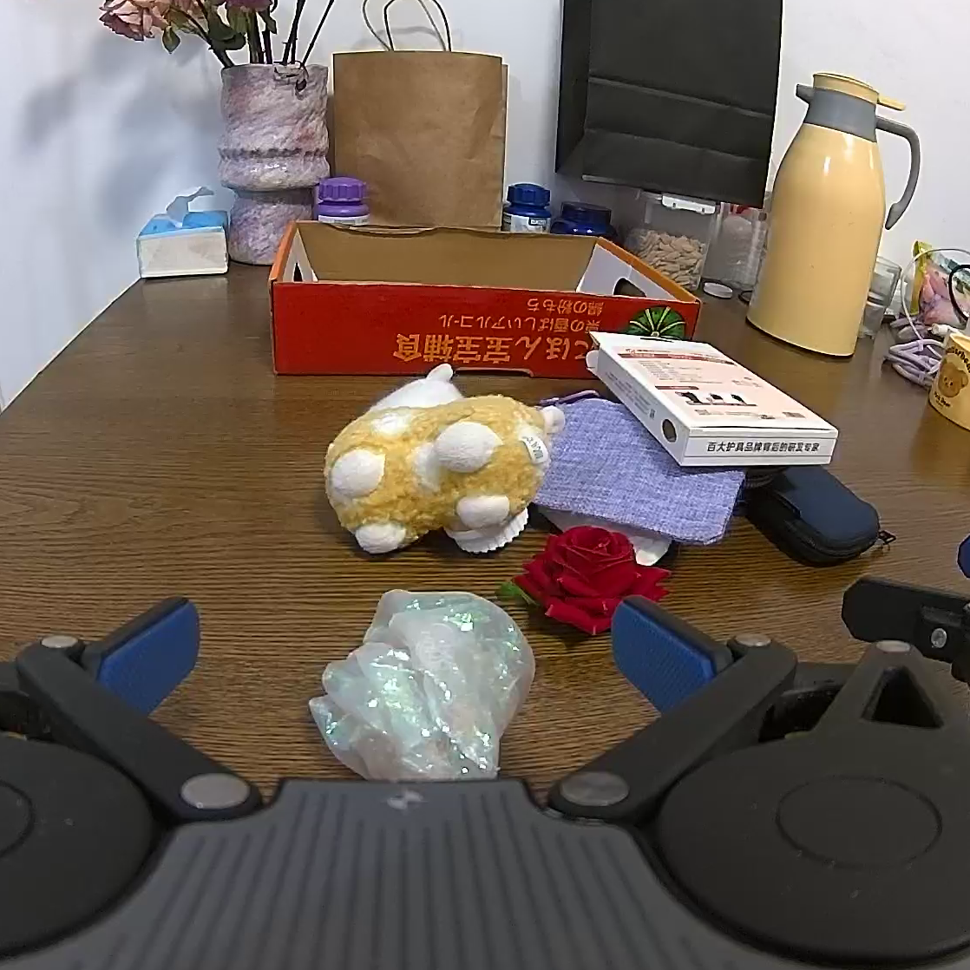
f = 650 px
[request] Distance of the yellow plush toy at (438, 472) from the lens?
[reply] Roughly 259mm
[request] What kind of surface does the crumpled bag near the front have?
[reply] It is whitish and translucent with a shiny, iridescent green shimmer.
[request] Farther one, the white box at (707, 398) or the orange carton at (464, 324)?
[reply] The orange carton
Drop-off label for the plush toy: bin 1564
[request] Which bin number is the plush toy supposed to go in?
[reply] The plush toy should go in bin 1564.
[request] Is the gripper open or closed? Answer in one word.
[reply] Open
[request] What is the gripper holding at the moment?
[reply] Nothing
[request] Let's figure out how wide the yellow plush toy at (438, 472) is.
[reply] Roughly 86mm
